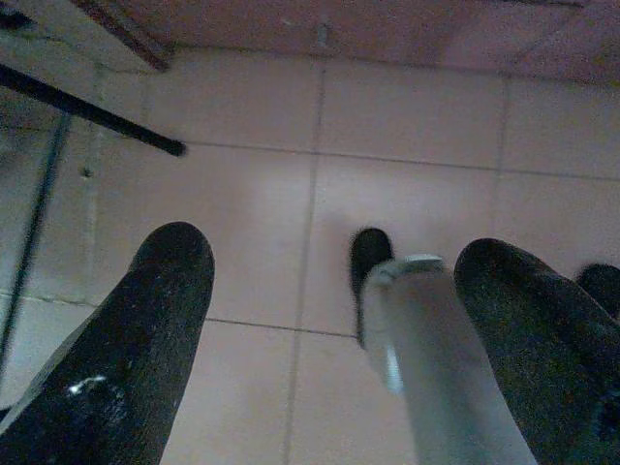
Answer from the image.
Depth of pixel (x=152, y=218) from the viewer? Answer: approximately 63.8 cm
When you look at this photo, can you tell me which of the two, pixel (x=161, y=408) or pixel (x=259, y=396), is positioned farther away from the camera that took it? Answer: pixel (x=259, y=396)
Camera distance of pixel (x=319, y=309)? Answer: approximately 63.9 cm
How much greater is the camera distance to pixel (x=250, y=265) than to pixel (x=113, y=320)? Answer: approximately 57.9 cm
